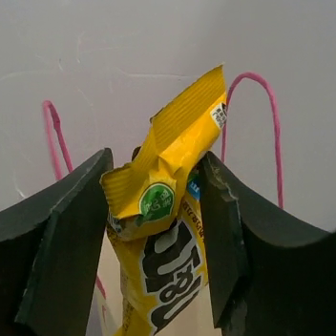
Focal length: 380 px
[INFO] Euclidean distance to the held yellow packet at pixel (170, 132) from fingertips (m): 0.022
